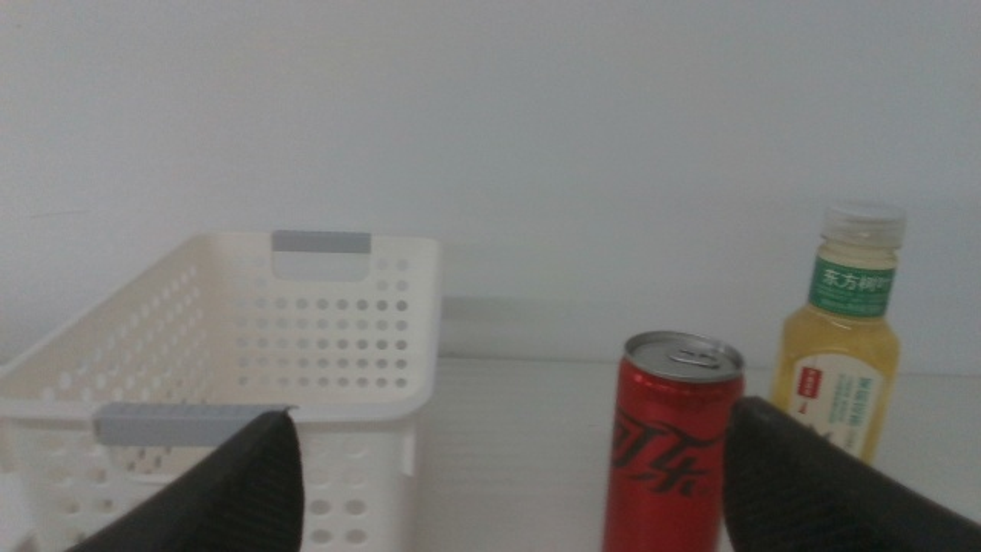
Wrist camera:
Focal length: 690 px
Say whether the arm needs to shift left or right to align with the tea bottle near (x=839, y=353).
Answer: right
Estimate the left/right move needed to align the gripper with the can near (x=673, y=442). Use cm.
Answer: 7.6 to the right
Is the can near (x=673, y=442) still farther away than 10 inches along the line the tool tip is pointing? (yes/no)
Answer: No
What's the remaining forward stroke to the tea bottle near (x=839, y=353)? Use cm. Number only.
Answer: 23.2
